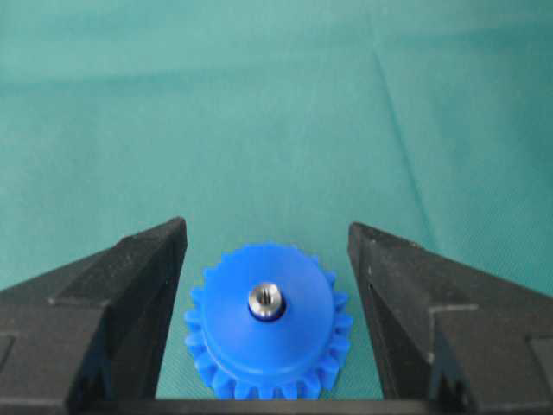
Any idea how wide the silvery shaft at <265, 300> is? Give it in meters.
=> 0.013m
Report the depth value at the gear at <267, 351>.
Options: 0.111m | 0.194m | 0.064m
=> 0.194m
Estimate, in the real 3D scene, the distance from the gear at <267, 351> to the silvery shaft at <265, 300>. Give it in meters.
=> 0.018m
